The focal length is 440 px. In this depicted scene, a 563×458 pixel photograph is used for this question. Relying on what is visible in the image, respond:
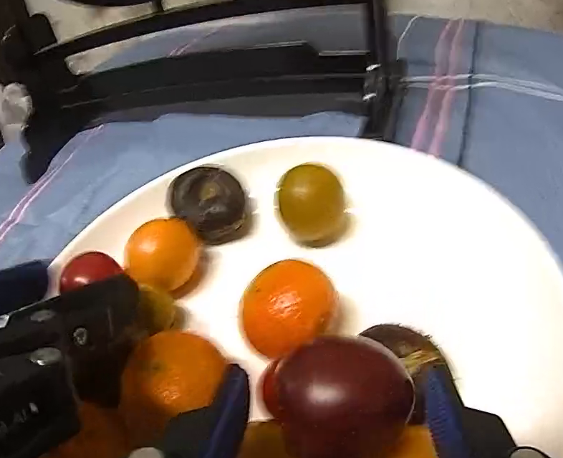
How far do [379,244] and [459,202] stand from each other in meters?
0.045

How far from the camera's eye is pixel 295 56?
0.310 metres

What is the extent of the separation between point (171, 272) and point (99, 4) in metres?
0.260

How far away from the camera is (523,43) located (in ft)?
1.242

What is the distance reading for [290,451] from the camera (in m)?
0.116

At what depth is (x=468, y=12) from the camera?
0.822 meters

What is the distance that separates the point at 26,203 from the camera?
35.3cm

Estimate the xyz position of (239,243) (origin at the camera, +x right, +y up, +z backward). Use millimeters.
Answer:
(-23, -8, -243)

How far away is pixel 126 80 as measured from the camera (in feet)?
1.232

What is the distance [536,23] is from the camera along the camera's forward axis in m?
0.768

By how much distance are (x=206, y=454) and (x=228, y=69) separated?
0.312 meters

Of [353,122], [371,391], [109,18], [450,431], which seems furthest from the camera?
[109,18]

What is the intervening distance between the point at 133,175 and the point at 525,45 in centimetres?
39.3

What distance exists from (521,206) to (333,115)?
0.165 meters

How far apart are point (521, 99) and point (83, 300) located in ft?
1.100

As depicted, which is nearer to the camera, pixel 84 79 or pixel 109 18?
pixel 84 79

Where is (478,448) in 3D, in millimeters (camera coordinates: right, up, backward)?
(37, -42, -71)

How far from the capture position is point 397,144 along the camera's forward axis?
0.297 m

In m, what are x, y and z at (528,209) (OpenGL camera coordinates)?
(0.141, 0.013, -0.224)

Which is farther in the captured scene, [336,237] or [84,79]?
[84,79]

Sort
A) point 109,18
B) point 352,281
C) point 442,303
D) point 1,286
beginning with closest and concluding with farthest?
1. point 1,286
2. point 442,303
3. point 352,281
4. point 109,18

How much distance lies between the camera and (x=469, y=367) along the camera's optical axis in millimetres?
157

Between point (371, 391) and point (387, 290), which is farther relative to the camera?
point (387, 290)
